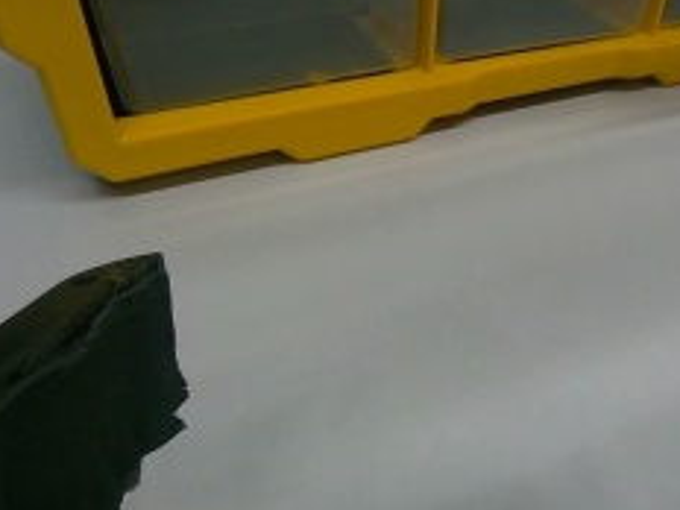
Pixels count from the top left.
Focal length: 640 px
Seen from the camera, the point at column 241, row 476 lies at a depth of 15 centimeters.
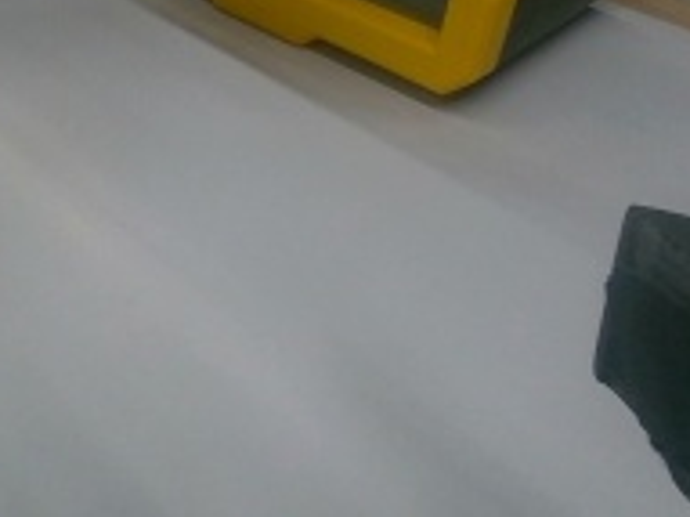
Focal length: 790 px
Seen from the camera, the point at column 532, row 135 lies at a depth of 30 centimeters.
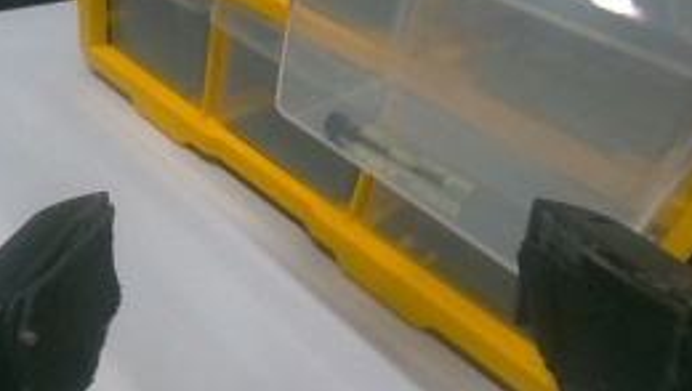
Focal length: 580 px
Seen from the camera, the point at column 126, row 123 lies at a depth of 38 centimeters.
